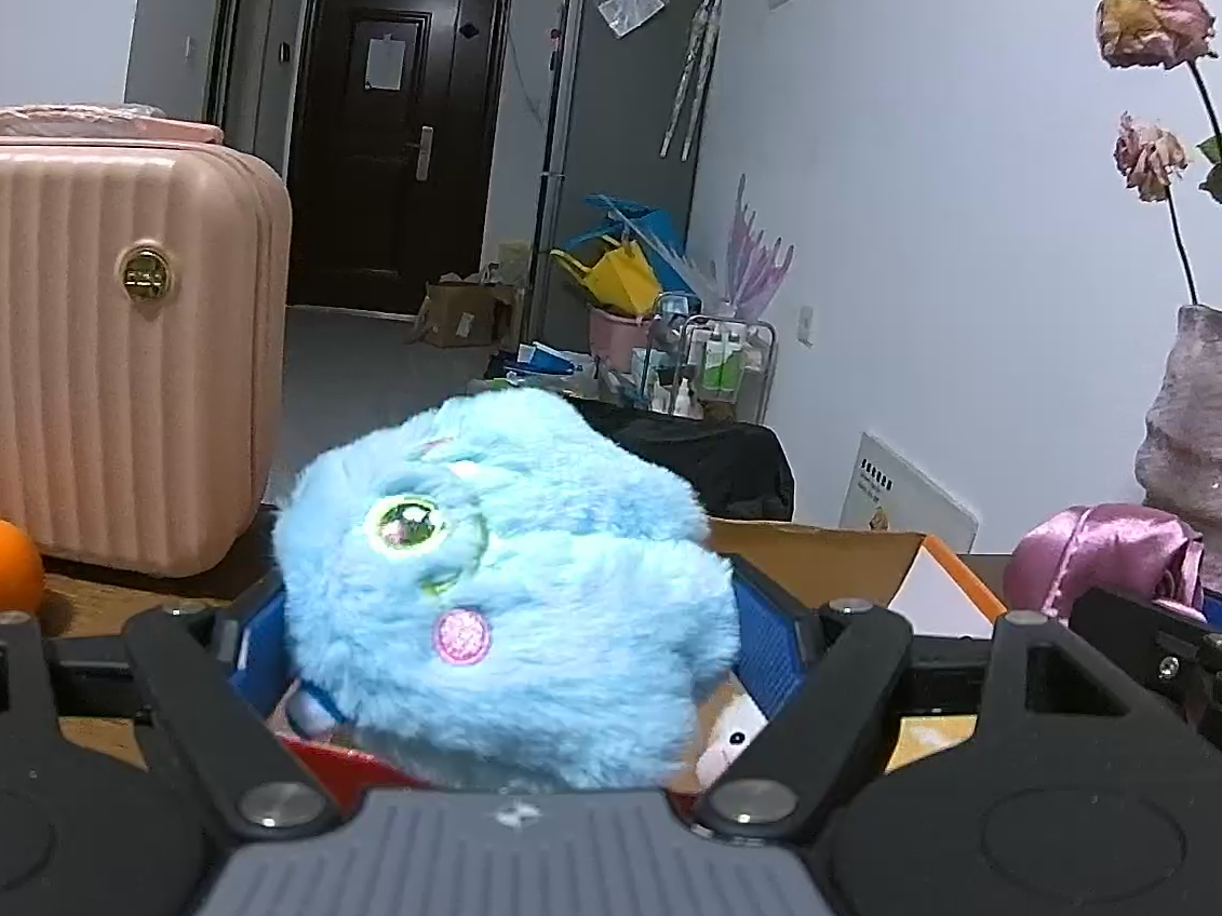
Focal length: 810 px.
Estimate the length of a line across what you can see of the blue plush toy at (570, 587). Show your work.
Actual span ≈ 7.2 cm
Endpoints: (287, 596), (731, 583)
Span in pixels = sqrt((731 - 287)^2 + (596 - 583)^2) = 444 px
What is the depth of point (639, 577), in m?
0.12
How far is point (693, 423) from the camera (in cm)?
120.8
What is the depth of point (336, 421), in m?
2.97
